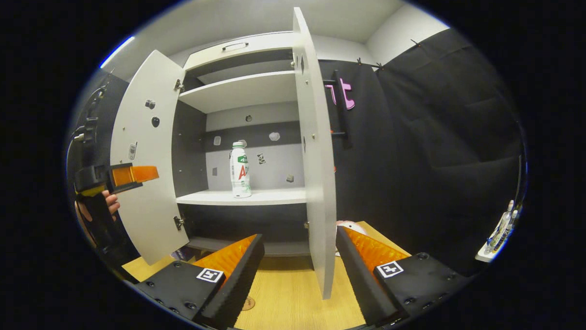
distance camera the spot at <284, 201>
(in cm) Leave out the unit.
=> 44.9
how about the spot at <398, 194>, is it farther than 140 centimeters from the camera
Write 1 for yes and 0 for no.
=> 0
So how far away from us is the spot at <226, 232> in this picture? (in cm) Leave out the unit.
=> 61.1
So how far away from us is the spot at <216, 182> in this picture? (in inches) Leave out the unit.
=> 28.9
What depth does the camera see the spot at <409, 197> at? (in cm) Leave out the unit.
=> 78.0
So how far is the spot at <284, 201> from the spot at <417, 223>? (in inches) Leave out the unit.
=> 35.4
